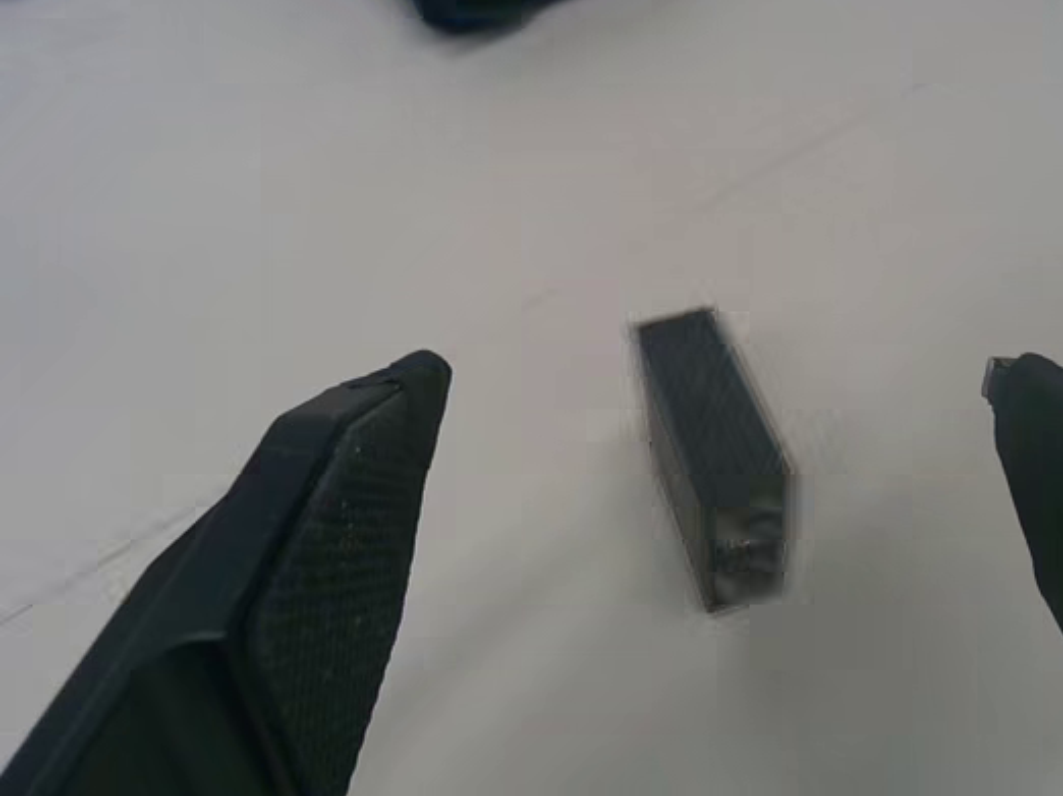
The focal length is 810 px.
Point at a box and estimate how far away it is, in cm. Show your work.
Position in the image: (711, 452)
Edges: (672, 316), (767, 596)
Apparent size = sqrt((767 - 672)^2 + (596 - 316)^2) = 296 px
Physical size ≈ 6.2 cm
Depth = focal length * physical size / apparent size = 810 * 6.2 / 296 = 17.0 cm
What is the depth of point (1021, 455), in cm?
9.1
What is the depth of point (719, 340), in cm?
17.1
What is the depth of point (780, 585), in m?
0.167
